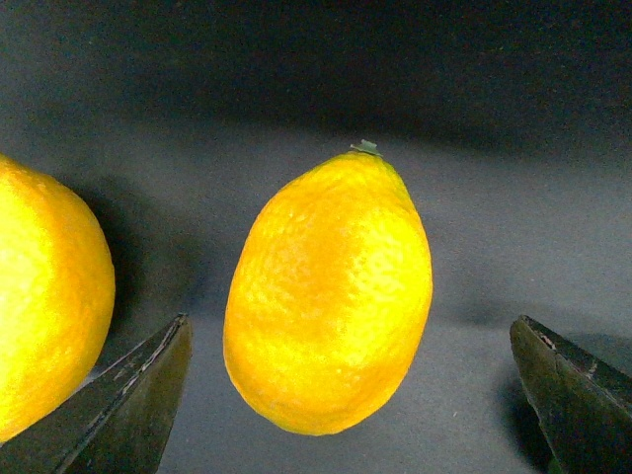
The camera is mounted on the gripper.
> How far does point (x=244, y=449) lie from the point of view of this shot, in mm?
152 millimetres
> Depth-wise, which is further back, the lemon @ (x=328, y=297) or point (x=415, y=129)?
point (x=415, y=129)
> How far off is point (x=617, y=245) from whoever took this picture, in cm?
13.6 centimetres
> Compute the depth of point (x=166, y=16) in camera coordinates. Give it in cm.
13.9 centimetres
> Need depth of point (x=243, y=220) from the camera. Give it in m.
0.144 metres
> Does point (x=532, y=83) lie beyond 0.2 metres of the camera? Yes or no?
no
